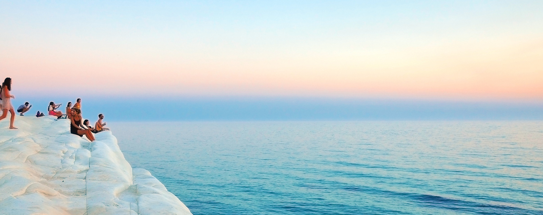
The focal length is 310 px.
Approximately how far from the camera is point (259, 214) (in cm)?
2020

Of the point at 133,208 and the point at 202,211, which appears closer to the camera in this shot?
the point at 133,208

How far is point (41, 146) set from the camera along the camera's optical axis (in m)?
15.5

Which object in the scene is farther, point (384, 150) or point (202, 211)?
point (384, 150)

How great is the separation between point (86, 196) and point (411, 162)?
4392cm

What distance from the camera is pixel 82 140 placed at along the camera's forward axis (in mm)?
19453

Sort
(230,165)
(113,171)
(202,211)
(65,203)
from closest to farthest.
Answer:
(65,203)
(113,171)
(202,211)
(230,165)

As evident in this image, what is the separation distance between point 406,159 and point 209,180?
31.4 metres

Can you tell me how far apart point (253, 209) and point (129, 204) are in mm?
12460

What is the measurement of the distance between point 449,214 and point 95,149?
70.8 feet

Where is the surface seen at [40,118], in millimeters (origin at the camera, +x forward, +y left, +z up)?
(29312, 21751, -1080)

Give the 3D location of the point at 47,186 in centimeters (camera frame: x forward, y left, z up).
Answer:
(1001, 721, -255)

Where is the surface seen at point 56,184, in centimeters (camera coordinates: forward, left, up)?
(1066, 737, -265)

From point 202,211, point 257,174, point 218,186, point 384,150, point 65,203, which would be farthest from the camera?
point 384,150

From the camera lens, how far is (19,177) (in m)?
9.85

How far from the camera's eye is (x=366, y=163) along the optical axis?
43250 mm

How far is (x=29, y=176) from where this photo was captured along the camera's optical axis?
10.5 metres

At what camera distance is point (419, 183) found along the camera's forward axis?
2953 cm

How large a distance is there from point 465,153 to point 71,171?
199ft

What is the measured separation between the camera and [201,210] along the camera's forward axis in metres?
21.1

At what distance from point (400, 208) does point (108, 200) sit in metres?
18.5

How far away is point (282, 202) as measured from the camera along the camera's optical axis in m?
22.9

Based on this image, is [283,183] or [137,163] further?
[137,163]
